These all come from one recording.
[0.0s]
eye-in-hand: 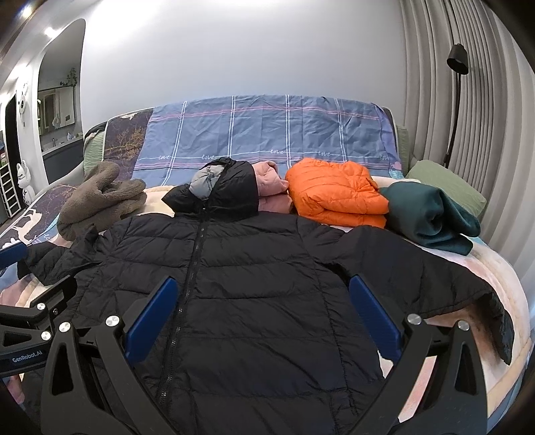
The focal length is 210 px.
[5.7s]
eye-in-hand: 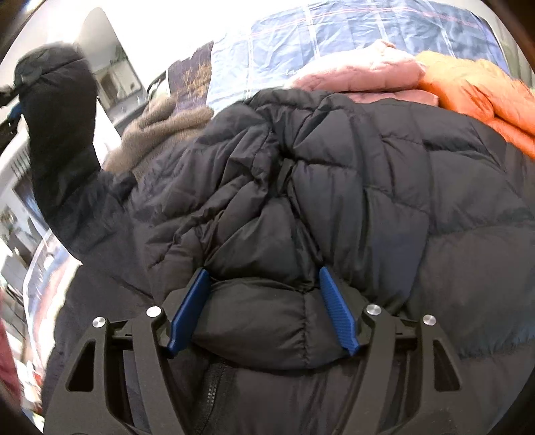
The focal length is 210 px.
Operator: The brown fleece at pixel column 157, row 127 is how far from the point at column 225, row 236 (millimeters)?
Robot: approximately 394 mm
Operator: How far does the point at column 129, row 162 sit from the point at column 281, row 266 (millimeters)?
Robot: approximately 417 mm
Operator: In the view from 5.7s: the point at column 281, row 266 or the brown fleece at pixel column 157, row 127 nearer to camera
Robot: the point at column 281, row 266
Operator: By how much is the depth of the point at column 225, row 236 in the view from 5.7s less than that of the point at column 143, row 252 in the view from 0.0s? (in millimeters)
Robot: 214 mm
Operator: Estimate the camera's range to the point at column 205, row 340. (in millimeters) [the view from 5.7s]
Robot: approximately 84 mm
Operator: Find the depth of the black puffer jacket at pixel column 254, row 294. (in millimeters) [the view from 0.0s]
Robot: approximately 248 mm
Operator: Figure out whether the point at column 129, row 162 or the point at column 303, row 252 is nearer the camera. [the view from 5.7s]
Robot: the point at column 303, row 252
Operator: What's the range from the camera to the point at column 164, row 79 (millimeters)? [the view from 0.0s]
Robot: approximately 1027 mm
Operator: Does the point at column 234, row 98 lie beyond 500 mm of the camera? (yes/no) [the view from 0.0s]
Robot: yes
